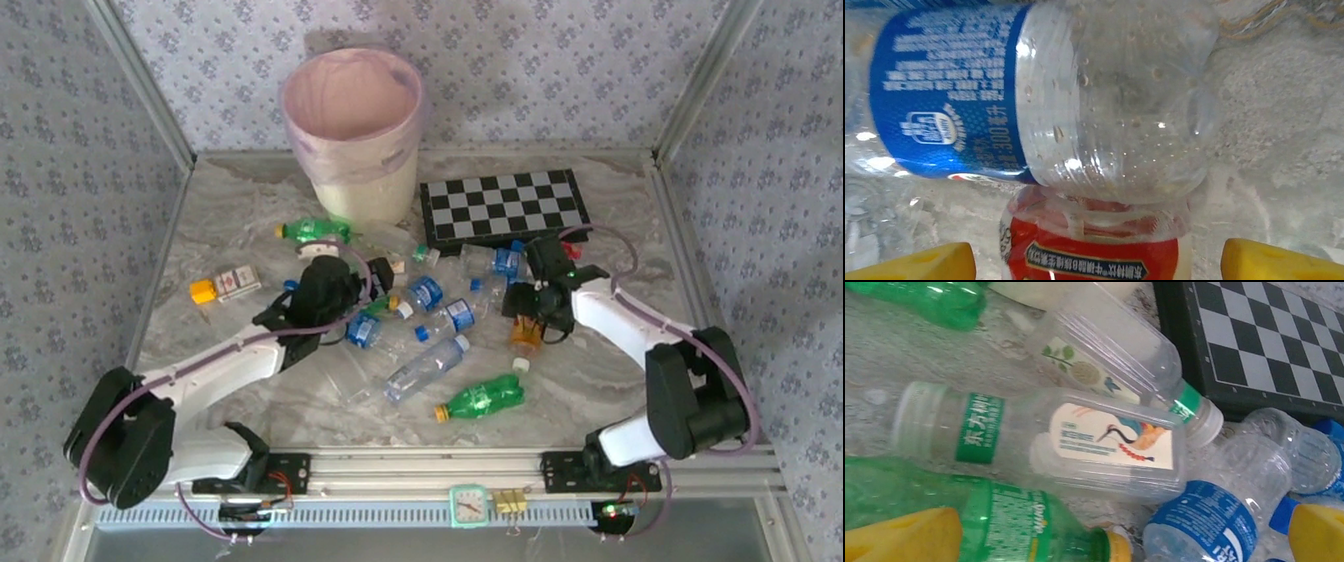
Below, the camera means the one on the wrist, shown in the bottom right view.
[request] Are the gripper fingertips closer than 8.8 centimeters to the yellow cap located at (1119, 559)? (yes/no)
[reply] No.
